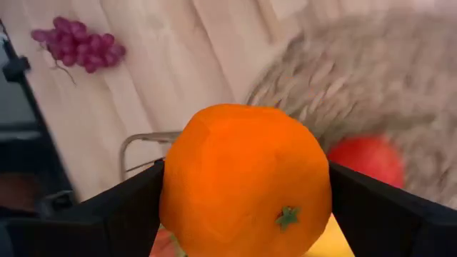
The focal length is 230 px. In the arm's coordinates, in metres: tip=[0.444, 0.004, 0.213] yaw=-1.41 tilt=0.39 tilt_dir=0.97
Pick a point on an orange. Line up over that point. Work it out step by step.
Orange: at (245, 181)
Going straight down, the gripper lands at: (250, 168)
Offset right in the image ≈ 0.006 m, ignoring height (the point only appears left of the landing spot because of the viewpoint)
Offset up in the image ≈ 0.004 m
Image right, in the arm's axes = (cos(yaw), sin(yaw)) = (cos(-1.41), sin(-1.41)) = (0.160, -0.987)
Image up, in the arm's axes = (-sin(yaw), cos(yaw)) = (0.987, 0.160)
Move = offset right * image right + offset up * image up = 0.006 * (0.160, -0.987) + 0.004 * (0.987, 0.160) = (0.005, -0.005) m
Goal = tip + move = (0.444, 0.004) + (0.005, -0.005) = (0.449, -0.001) m
Distance to move = sqrt(0.005^2 + (-0.005)^2) = 0.007 m
Already lined up (within 0.02 m)? 0.007 < 0.02, so yes
